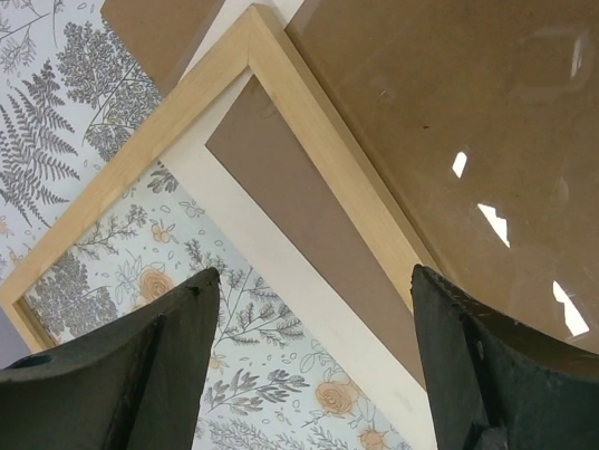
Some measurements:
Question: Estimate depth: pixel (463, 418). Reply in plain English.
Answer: The depth is 9.5 cm.

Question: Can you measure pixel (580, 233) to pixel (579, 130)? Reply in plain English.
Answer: Approximately 4.8 cm.

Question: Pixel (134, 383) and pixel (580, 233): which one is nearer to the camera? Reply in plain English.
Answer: Pixel (134, 383) is in front.

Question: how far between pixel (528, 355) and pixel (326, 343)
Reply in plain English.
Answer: It's about 22.4 cm.

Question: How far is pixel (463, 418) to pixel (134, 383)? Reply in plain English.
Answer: 7.0 cm

